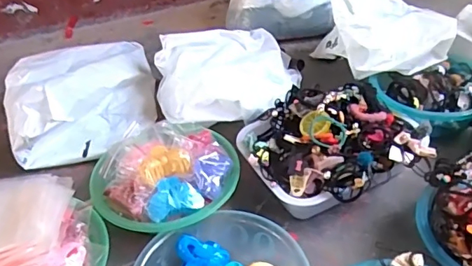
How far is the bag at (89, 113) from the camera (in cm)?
99.0
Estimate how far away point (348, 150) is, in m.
0.760
